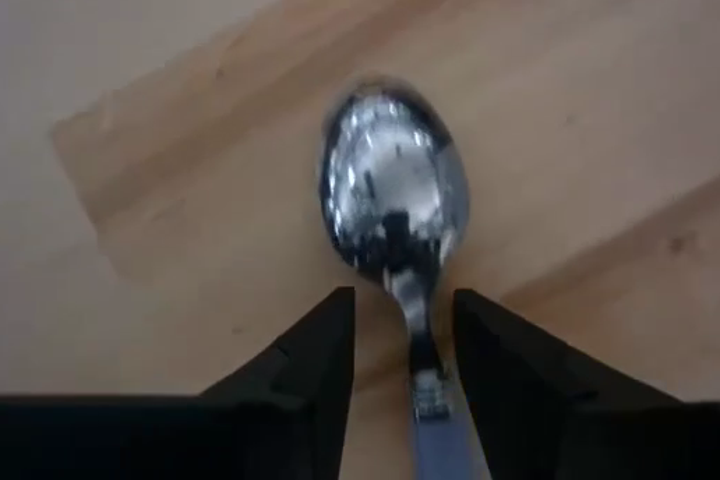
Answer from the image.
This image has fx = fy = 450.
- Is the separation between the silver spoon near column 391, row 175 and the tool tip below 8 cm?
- yes
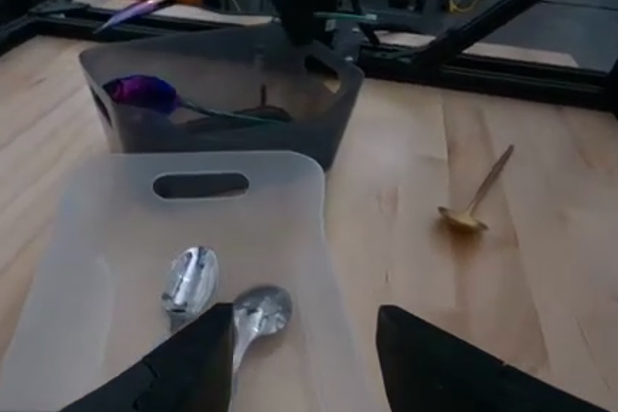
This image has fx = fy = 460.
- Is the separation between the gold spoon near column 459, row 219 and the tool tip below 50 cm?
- yes
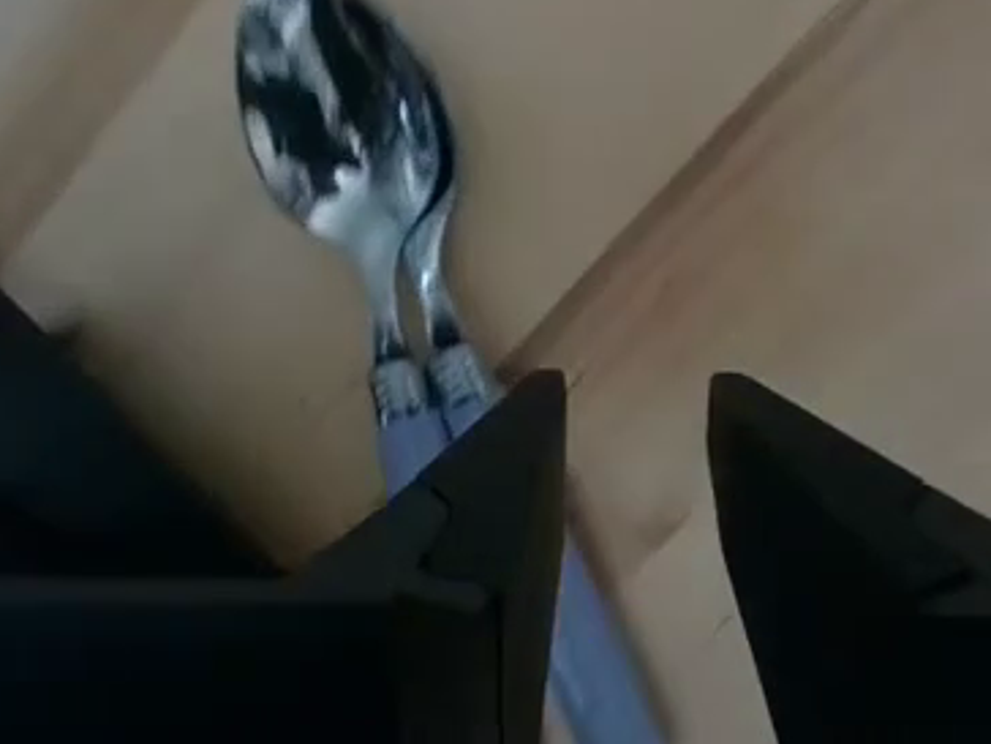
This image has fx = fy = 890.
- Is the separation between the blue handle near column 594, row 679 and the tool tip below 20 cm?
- yes
